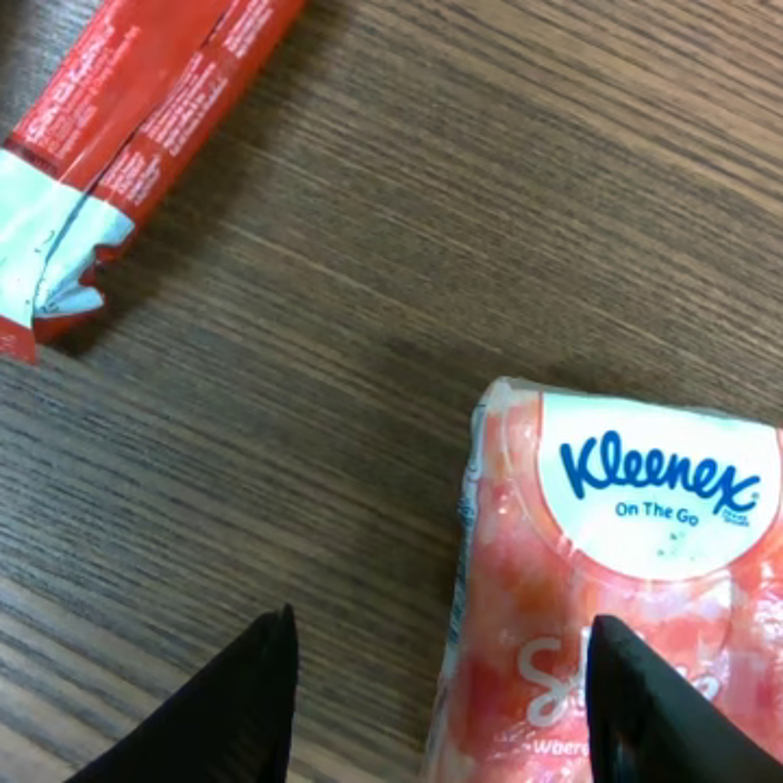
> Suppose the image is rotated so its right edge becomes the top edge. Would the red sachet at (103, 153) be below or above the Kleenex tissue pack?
below
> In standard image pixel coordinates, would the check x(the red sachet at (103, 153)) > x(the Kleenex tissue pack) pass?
no
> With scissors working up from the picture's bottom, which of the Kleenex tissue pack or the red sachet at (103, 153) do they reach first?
the Kleenex tissue pack
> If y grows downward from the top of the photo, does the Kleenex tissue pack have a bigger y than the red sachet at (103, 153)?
yes
